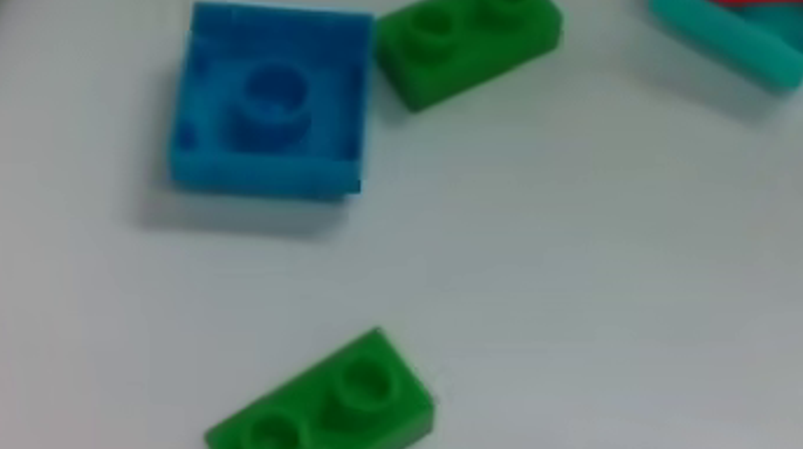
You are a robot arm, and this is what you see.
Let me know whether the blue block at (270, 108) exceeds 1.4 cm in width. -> Yes.
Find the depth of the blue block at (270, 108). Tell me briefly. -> The blue block at (270, 108) sits about 23.9 cm away.
